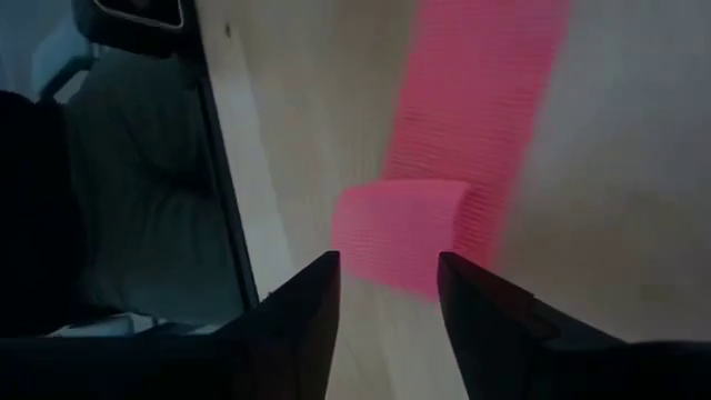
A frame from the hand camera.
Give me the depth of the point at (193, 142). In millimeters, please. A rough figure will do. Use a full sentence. The z-distance from the camera to the point at (193, 142) is 586 millimetres.
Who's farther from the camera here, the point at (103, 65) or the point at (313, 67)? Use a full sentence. Looking at the point at (103, 65) and the point at (313, 67), the one further back is the point at (103, 65).
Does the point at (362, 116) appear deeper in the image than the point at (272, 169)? no
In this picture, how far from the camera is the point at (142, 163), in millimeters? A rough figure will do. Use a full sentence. Relative to the camera, the point at (142, 163) sits at a depth of 567 millimetres.
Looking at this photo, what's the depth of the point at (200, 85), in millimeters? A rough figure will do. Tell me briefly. The point at (200, 85) is at a depth of 205 millimetres.
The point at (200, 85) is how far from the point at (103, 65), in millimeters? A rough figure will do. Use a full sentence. From the point at (103, 65) to the point at (200, 85) it is 518 millimetres.
